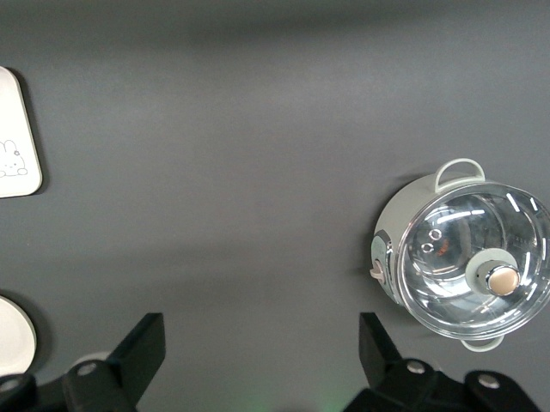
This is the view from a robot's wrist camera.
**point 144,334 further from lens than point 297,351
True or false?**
false

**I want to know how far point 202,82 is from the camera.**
Somewhere near 56.5 centimetres.

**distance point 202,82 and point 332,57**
I get 22.3 centimetres.

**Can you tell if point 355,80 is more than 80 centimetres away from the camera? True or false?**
false

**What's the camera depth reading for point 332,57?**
Maybe 55.4 centimetres.

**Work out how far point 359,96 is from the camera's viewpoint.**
Maybe 56.6 centimetres.

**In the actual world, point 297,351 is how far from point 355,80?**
Estimated: 52.2 centimetres.

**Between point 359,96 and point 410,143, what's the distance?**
Just about 12.2 centimetres.

